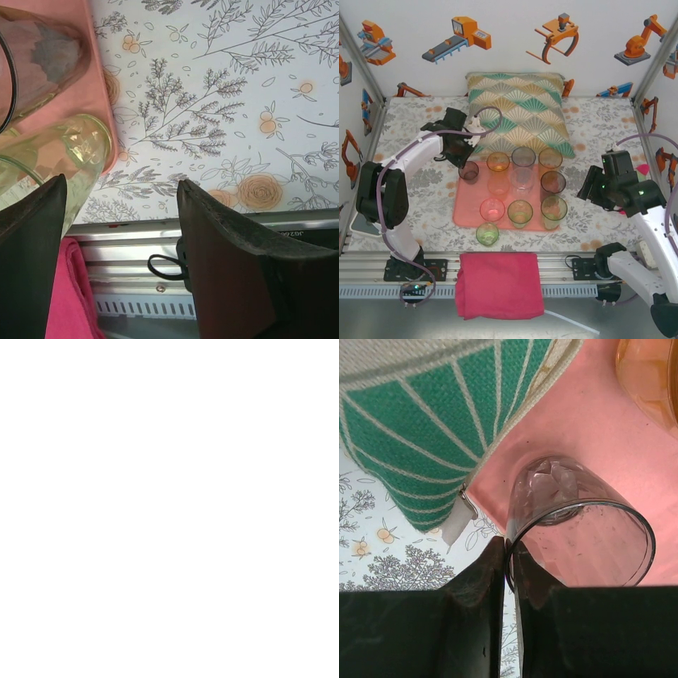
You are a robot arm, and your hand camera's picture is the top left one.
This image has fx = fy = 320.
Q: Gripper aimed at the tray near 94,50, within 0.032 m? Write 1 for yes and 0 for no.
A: 0
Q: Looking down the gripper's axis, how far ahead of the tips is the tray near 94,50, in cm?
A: Looks like 17.0 cm.
